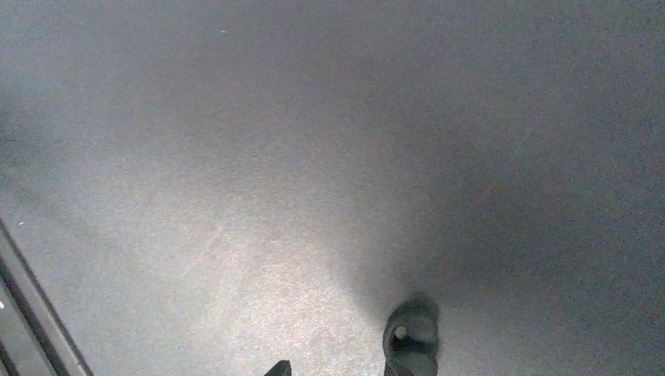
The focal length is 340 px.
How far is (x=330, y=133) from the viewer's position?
155 millimetres

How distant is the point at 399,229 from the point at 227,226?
0.082 meters

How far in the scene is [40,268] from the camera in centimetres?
19.5

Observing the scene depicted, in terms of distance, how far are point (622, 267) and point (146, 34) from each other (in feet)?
0.805

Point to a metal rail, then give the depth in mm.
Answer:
(31, 314), 194 mm

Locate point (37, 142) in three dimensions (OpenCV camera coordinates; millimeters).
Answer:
(-174, -28, 200)

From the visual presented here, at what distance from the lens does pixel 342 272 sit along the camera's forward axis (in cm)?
15.1

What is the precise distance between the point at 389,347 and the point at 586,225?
0.091 m

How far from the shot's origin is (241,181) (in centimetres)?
16.5

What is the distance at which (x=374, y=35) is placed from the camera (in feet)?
0.500

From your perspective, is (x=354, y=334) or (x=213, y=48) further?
(x=213, y=48)

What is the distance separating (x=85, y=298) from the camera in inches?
7.31

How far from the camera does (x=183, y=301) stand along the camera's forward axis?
170 millimetres

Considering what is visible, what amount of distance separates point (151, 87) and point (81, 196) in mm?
74

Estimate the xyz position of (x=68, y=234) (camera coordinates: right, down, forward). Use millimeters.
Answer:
(-148, 26, 191)

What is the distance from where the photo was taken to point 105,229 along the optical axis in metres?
0.184

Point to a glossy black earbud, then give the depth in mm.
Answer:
(411, 335), 140 mm

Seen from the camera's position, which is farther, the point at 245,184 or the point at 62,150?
the point at 62,150

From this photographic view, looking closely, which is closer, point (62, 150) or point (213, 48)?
point (213, 48)
